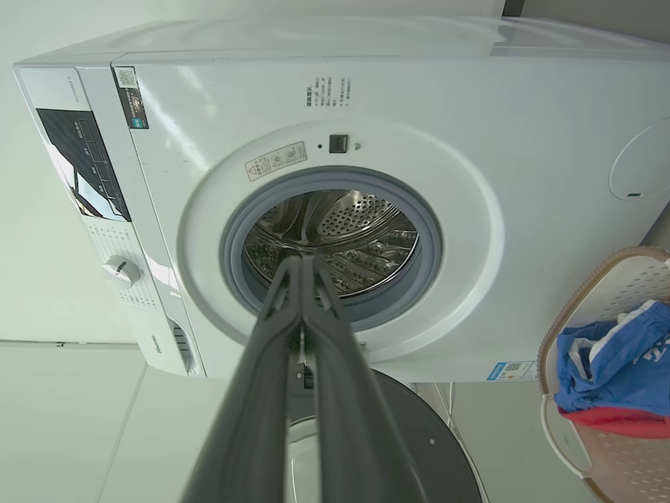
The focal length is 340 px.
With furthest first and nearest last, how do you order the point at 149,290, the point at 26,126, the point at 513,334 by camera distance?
the point at 26,126
the point at 513,334
the point at 149,290

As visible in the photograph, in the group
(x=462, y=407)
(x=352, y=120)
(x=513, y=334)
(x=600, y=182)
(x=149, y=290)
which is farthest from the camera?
(x=462, y=407)

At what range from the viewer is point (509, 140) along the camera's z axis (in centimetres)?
41.4

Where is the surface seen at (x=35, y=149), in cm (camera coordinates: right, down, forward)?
(-84.4, -28.8, 86.6)

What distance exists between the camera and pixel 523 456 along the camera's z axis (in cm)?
88.1

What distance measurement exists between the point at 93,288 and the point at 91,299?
0.076m

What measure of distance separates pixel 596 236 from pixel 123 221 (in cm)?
66.4

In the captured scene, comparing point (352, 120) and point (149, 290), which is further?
point (149, 290)

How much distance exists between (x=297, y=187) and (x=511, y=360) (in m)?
0.552

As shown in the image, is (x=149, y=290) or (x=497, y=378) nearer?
(x=149, y=290)

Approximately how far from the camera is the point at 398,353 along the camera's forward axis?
676 mm

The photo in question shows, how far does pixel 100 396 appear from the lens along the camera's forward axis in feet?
4.162

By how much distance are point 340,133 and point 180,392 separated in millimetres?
1289

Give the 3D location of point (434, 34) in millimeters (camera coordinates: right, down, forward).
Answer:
(131, -289, 466)

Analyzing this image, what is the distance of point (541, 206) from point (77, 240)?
1.290m

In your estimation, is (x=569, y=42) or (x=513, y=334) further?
(x=513, y=334)

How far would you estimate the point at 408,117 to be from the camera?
1.264ft

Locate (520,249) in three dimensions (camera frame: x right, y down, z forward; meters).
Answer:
(0.263, -0.004, 0.521)

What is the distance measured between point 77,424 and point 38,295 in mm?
526

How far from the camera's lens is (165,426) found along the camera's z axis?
3.941 feet

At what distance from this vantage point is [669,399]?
383 mm

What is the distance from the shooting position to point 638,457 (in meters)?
0.487

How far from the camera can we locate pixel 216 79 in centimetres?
34.0
